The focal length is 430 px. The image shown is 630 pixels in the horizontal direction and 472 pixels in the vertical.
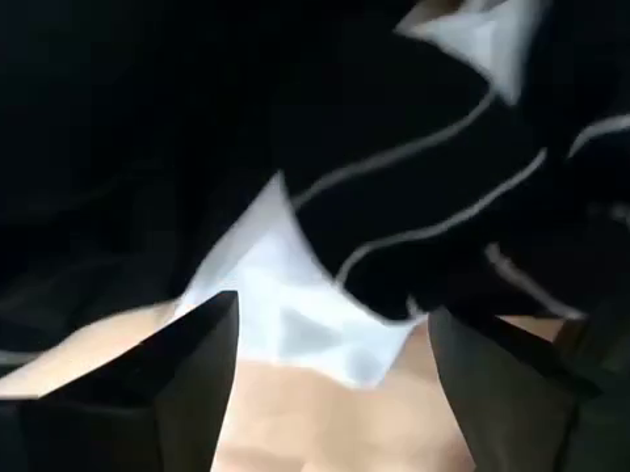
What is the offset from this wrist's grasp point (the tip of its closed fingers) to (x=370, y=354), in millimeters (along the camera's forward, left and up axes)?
(30, -11, -20)

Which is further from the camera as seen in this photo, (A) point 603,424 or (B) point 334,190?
(B) point 334,190

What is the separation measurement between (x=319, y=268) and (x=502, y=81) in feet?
0.234

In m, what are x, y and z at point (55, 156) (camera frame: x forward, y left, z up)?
(0.114, 0.072, 0.022)

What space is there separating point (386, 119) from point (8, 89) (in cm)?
9.7

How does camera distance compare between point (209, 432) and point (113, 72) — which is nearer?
point (209, 432)

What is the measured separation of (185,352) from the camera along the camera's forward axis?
6.8 cm

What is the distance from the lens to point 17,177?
0.377 ft

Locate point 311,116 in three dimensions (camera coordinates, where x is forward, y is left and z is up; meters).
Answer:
(0.113, 0.001, 0.032)

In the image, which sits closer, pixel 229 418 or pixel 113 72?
pixel 113 72

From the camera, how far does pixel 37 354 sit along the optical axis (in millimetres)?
138

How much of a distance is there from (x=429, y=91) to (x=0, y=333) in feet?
0.491

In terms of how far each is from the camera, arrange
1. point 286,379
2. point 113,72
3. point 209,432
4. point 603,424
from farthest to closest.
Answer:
point 286,379
point 113,72
point 209,432
point 603,424

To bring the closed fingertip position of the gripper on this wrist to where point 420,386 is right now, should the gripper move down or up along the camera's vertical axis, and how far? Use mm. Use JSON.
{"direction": "down", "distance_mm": 35}

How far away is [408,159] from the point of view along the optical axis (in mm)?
112

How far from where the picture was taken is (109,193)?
0.122 meters

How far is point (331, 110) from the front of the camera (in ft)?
0.368

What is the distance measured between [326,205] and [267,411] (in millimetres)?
84

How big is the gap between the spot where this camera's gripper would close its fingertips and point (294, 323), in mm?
31

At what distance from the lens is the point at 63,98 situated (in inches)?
4.25

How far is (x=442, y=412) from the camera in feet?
0.516

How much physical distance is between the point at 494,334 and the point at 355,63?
73mm

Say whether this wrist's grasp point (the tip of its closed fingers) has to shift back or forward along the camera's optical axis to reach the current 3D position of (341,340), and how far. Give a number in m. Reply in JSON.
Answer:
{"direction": "forward", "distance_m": 0.029}

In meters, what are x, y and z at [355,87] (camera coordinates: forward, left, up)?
(0.110, -0.010, 0.039)

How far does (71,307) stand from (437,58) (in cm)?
12.9

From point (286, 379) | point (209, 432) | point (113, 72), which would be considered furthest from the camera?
point (286, 379)

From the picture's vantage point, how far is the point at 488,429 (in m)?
0.082
